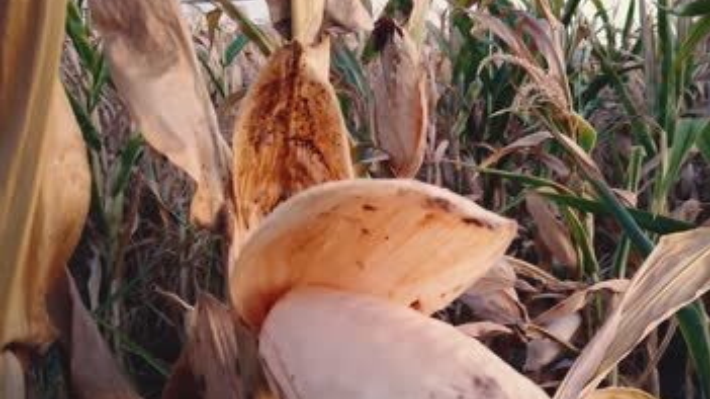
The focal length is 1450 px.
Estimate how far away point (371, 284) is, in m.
0.786
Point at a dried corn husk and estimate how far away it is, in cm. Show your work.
Location: (369, 246)
Endpoints: (235, 262), (514, 229)
Size in pixels = sqrt((514 - 235)^2 + (262 - 229)^2) = 281 px
True size ≈ 15.0 cm
Depth = focal length * true size / size in pixels = 1450 * 15.0 / 281 = 77.4 cm
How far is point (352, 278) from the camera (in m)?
0.784
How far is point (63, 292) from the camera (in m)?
0.903
